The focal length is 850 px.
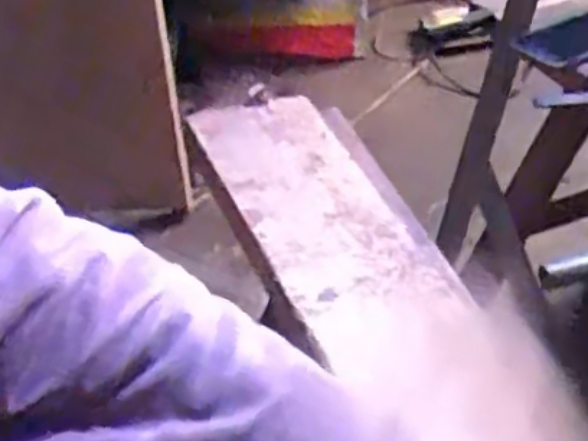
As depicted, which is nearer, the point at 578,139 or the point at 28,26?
the point at 578,139

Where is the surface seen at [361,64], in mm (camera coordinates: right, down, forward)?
(140, -328, 1771)

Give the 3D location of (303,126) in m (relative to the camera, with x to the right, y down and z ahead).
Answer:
(0.008, -0.081, 0.731)

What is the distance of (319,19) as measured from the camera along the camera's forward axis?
1747mm

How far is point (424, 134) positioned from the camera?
180.6 centimetres

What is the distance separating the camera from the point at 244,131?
2.352ft

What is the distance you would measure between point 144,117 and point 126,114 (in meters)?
0.03

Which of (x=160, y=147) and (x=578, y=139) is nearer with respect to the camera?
(x=578, y=139)

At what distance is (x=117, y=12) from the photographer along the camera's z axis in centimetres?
110.5

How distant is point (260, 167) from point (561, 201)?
1.833 feet

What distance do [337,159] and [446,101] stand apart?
1108mm

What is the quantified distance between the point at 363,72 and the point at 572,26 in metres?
0.78

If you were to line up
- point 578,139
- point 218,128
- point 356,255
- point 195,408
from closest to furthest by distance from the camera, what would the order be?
point 195,408 < point 356,255 < point 218,128 < point 578,139

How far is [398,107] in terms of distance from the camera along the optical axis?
1816 millimetres

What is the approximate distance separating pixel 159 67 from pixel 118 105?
8.1 centimetres

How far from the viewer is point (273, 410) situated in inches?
13.61

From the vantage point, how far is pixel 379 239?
0.61 metres

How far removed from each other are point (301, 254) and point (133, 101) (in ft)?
2.00

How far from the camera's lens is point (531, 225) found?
112.6cm

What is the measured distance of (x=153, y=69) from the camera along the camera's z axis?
1.12m

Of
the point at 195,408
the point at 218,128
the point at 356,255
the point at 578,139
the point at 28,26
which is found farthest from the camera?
the point at 28,26

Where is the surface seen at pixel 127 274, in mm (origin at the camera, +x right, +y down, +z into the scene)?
(-66, 21, 354)

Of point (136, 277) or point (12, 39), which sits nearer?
point (136, 277)
